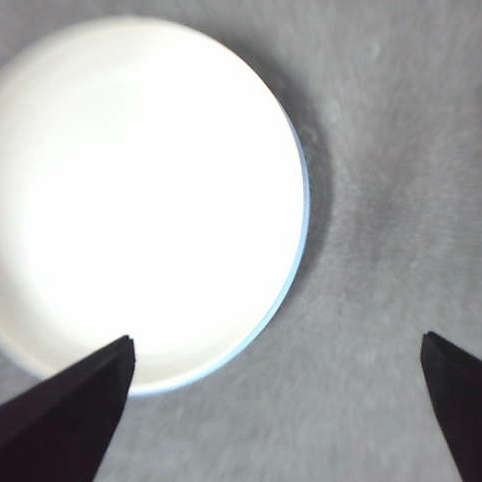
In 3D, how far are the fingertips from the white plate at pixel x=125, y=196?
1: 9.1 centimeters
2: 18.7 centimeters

2

